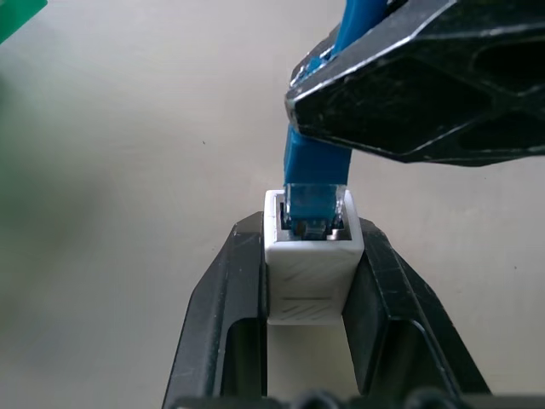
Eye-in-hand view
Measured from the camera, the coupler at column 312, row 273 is 7.5cm away.
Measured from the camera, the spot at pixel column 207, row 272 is 6.9cm away.
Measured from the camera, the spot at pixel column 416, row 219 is 11.6cm away.
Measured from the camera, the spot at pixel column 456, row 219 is 11.9cm away.
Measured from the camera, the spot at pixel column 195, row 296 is 6.5cm away.
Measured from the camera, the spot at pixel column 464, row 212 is 12.1cm away.
